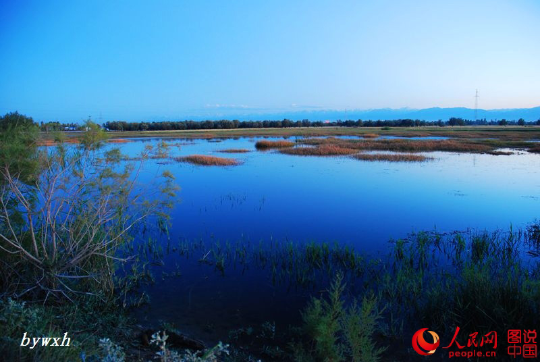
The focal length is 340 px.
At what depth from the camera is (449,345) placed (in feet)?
17.9

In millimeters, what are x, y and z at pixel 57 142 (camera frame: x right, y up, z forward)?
(-4132, 742, 6586)

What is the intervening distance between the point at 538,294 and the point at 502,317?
0.69 m

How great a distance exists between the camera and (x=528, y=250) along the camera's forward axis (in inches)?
368

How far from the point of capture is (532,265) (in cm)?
832

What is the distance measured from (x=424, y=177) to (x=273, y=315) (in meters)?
17.1

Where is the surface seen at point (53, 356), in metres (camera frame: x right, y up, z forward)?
(-2.19, -1.77, 3.42)

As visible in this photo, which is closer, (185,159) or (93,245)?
(93,245)

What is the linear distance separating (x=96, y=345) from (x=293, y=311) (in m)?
3.56

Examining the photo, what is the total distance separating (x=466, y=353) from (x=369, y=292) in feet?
6.86

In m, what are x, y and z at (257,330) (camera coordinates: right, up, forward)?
(-0.22, -2.66, 6.02)

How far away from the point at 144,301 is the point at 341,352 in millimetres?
4157

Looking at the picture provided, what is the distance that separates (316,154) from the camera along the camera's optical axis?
3319cm

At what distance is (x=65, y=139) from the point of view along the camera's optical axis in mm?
6750

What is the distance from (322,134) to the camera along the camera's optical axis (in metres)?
64.0

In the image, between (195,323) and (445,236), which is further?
(445,236)

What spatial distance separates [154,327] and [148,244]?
175 inches

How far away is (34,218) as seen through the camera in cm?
1021

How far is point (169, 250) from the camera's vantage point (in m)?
9.79

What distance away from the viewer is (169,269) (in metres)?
8.51

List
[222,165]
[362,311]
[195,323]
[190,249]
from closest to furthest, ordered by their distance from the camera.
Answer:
[362,311], [195,323], [190,249], [222,165]

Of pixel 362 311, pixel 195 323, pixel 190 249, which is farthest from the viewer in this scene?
pixel 190 249

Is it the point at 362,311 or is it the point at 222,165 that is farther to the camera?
the point at 222,165
